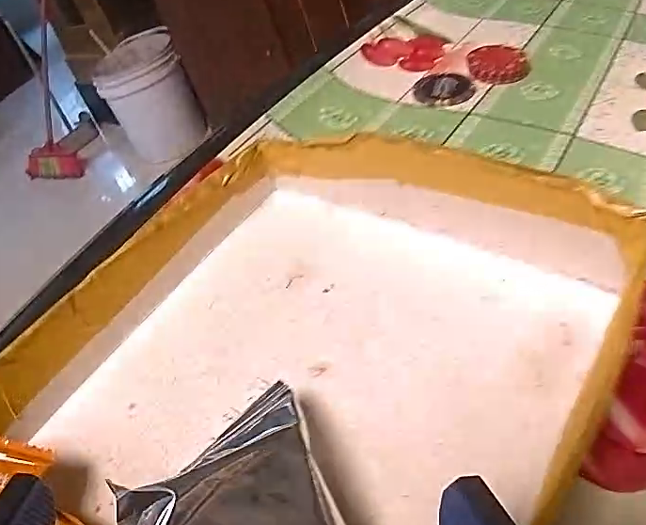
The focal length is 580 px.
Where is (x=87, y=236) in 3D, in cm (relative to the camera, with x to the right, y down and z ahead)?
(-72.5, -9.1, 169.6)

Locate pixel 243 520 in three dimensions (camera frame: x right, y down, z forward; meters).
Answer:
(-0.020, 0.068, 0.140)

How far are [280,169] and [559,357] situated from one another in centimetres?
15.6

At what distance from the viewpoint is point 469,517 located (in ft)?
0.29

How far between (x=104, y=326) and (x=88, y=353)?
0.044ft

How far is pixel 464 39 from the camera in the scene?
14.72 inches

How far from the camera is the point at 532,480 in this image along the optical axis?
0.16 metres

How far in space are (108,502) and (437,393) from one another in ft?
0.40

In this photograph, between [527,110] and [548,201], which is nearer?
[548,201]

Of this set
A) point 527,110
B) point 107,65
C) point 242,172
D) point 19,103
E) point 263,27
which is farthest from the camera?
point 19,103

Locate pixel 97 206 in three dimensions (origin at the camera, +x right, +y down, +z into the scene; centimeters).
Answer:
(-73.8, -19.6, 180.9)

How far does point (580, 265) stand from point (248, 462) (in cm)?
13.2

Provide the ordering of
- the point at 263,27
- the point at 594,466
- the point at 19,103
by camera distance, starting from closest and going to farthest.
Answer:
the point at 594,466 → the point at 263,27 → the point at 19,103

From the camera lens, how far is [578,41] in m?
0.34

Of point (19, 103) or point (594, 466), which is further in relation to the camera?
point (19, 103)

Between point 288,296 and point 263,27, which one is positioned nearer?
point 288,296

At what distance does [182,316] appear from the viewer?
0.24m

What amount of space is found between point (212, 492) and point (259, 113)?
9.24 inches

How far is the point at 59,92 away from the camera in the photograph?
2317 millimetres

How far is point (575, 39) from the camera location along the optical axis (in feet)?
1.14

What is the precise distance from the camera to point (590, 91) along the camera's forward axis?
0.982 ft

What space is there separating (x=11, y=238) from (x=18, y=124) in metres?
1.14

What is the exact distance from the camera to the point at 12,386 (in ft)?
0.67
